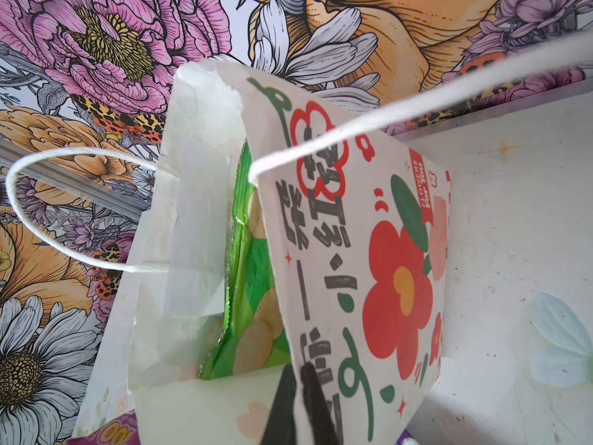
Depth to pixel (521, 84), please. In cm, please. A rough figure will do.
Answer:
35
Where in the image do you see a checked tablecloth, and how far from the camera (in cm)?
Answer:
Can't see any checked tablecloth
